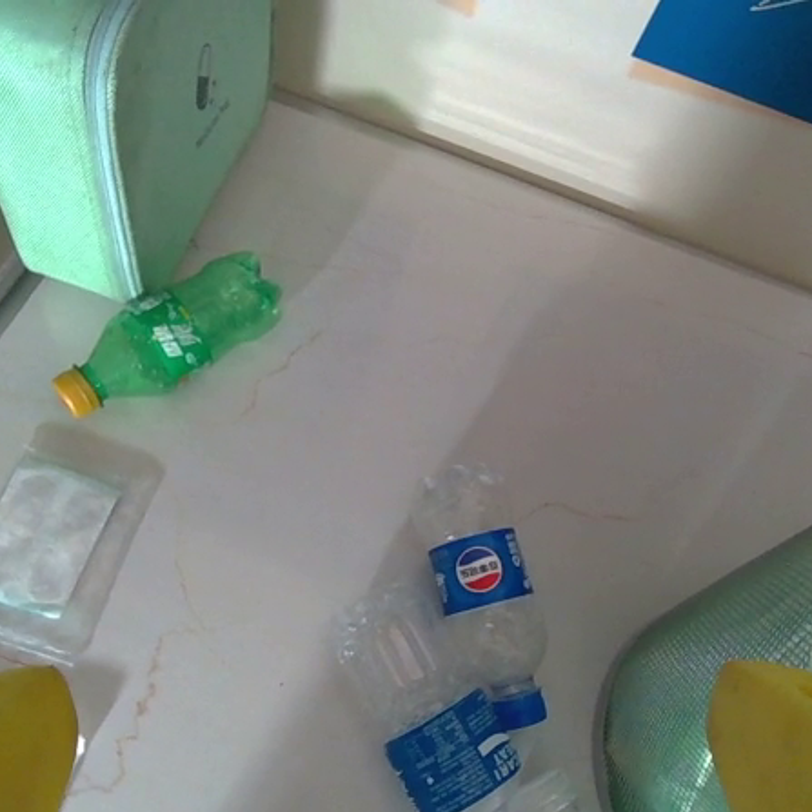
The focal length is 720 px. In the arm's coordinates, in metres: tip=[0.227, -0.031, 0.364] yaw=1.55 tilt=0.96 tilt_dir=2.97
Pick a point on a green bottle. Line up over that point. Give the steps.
Green bottle: at (177, 336)
Spot straight below the gripper: (265, 791)
Offset right in the image ≈ -0.077 m
Offset up in the image ≈ 0.260 m
Image right, in the arm's axes = (cos(yaw), sin(yaw)) = (cos(1.55), sin(1.55)) = (0.021, 1.000)
Image up, in the arm's axes = (-sin(yaw), cos(yaw)) = (-1.000, 0.021)
Move = offset right × image right + offset up × image up = -0.077 × (0.021, 1.000) + 0.260 × (-1.000, 0.021) = (-0.262, -0.072) m
Goal = tip + move = (0.227, -0.031) + (-0.262, -0.072) = (-0.035, -0.103) m
Length of the move = √((-0.262)² + (-0.072)²) = 0.272 m
Already lined up (within 0.02 m)? 0.272 ≥ 0.02, so no
